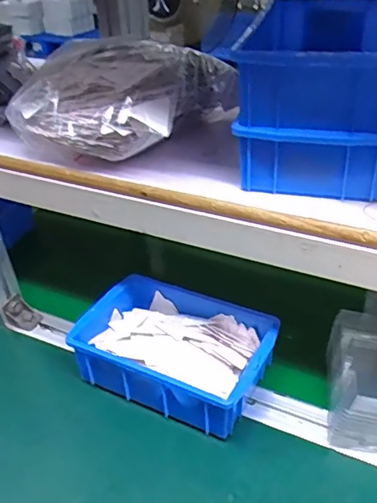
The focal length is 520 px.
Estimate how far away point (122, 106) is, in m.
0.497
